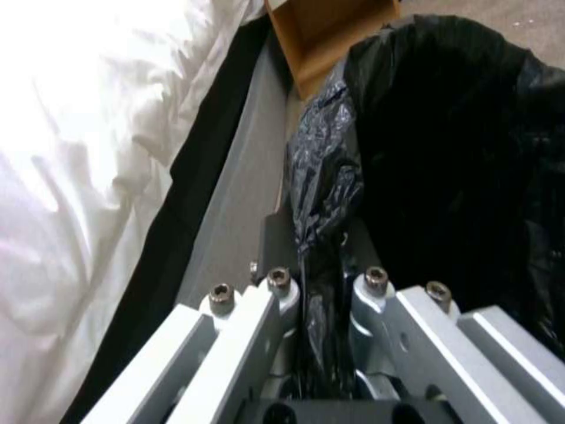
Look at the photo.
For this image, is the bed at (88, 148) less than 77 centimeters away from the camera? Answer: yes
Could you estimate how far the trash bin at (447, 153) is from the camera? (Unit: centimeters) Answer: about 18 centimeters
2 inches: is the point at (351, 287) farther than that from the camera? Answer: yes
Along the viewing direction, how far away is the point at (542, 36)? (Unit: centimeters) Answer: about 70 centimeters
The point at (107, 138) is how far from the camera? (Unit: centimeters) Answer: about 39 centimeters
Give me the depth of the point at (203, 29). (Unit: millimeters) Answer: about 653 millimeters
